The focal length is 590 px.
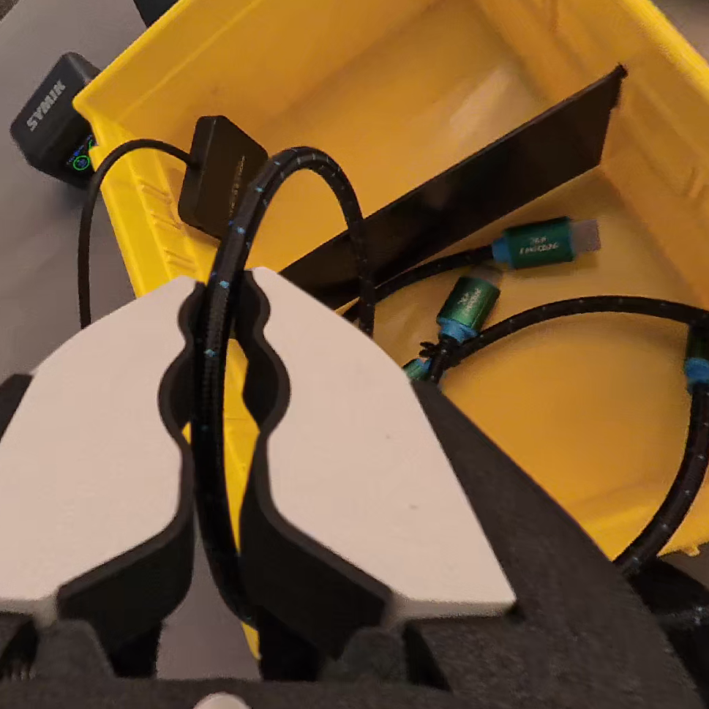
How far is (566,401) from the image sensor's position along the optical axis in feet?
0.95

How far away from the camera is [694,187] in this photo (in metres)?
0.23

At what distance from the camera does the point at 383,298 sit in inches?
12.28

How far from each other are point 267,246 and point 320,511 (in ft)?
0.96

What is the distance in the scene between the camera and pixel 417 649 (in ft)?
0.21

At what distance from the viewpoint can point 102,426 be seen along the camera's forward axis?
0.261ft

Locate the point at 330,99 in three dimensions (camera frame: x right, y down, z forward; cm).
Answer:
(-1.8, -15.2, 34.5)

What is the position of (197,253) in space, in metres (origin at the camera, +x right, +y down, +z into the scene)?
(-0.089, -0.056, 0.311)

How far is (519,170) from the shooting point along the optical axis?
0.26 meters

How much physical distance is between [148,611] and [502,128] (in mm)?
301

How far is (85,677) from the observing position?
0.05m

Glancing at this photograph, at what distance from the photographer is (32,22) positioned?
45.3 centimetres

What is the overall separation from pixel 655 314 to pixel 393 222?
0.349 feet

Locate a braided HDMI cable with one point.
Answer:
[216, 331]
